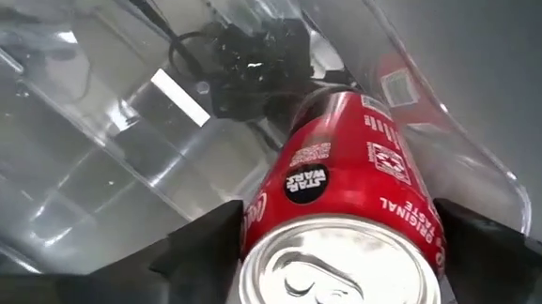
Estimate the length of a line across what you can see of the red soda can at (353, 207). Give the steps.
Actual size ≈ 5.4 cm
Opposite edges: (248, 207), (432, 207)
Size in pixels = 432 - 248 = 184 px
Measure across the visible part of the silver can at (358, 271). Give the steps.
Actual size ≈ 5.1 cm
Opposite edges: (240, 271), (432, 271)
Size in pixels = 432 - 240 = 192 px
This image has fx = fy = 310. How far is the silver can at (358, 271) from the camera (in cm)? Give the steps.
Depth = focal length * actual size / size in pixels = 310 * 5.1 / 192 = 8.2 cm
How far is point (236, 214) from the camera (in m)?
0.093
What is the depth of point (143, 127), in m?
0.188
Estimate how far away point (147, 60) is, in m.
0.175
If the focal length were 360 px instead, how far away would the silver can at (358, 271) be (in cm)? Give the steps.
Depth = focal length * actual size / size in pixels = 360 * 5.1 / 192 = 9.6 cm
